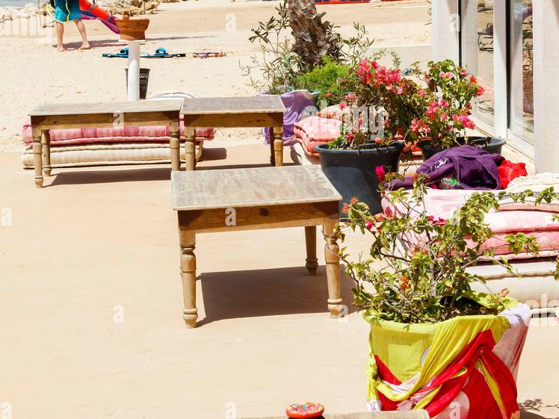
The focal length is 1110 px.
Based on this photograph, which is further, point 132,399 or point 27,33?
point 27,33

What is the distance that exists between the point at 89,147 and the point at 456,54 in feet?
12.7

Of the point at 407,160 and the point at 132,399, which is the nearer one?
the point at 132,399

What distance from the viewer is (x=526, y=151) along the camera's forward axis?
888 centimetres

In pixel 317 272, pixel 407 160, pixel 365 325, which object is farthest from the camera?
pixel 407 160

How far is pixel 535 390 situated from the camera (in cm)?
434

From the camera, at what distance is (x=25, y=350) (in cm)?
519

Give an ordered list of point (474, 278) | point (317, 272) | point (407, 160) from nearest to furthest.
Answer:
point (474, 278) → point (317, 272) → point (407, 160)

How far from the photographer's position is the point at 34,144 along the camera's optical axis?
30.9 ft

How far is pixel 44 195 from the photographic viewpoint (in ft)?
29.8

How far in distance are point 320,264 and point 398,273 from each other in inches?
104

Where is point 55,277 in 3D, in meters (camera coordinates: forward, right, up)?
(6.46, -1.28, -0.39)

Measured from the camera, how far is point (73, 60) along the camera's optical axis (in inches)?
701

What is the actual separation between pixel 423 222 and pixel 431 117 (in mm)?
3565

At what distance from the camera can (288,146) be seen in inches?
414

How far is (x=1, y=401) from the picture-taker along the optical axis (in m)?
4.53

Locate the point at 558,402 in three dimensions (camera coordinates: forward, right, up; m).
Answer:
(4.20, 1.06, -0.73)

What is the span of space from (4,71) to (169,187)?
824 cm

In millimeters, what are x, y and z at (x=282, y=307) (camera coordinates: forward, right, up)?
(5731, 15, -500)

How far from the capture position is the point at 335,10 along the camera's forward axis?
26779mm

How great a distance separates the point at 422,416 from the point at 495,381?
682 millimetres

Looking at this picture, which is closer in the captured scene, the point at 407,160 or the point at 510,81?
the point at 407,160

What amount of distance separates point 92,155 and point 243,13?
56.8ft
